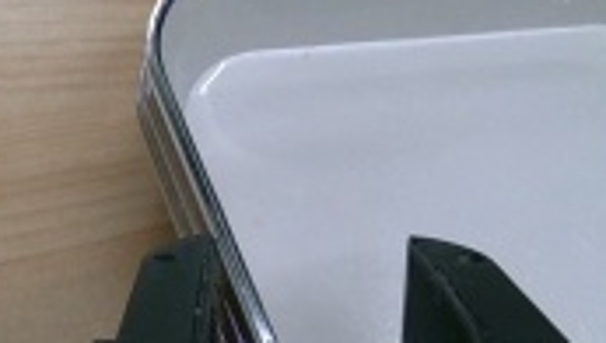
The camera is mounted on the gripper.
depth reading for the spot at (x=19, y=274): 12.5 cm
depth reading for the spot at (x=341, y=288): 12.7 cm
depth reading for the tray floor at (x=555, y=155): 17.4 cm
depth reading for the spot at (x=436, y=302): 8.6 cm
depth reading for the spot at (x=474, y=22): 18.4 cm
